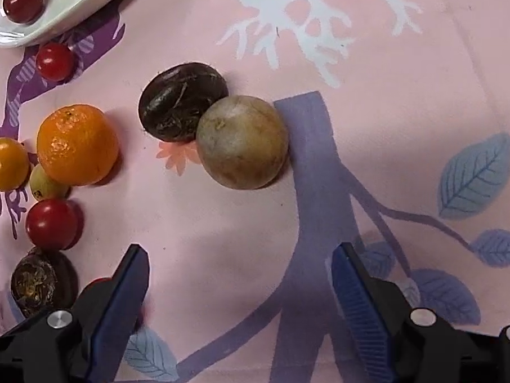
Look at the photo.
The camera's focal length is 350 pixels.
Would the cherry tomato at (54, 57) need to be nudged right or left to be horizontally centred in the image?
right
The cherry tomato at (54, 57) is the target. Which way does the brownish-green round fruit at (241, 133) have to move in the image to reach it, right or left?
left
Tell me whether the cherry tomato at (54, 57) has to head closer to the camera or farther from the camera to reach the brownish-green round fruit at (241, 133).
closer
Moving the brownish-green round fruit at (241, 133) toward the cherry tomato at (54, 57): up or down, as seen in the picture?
up
